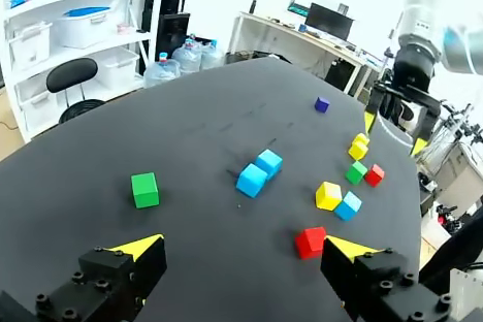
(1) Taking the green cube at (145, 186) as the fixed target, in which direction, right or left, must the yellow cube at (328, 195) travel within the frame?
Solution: Left
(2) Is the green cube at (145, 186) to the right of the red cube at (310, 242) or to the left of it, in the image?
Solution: Left
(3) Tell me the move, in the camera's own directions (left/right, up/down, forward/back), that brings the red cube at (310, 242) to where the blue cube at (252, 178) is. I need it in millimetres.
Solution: Left: 68 millimetres, up: 75 millimetres, forward: 52 millimetres
